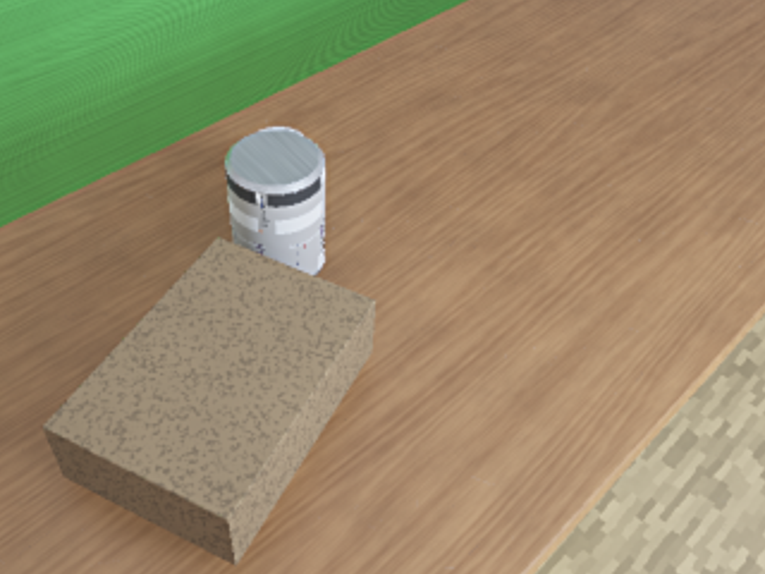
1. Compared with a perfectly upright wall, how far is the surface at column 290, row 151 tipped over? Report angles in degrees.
Around 90°
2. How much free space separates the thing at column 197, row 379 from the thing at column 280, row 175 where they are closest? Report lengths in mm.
Around 14 millimetres
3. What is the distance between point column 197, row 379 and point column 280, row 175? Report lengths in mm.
Around 161 millimetres
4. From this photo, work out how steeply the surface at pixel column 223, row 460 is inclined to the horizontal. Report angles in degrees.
Around 0°
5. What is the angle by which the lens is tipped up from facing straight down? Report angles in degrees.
Around 42°
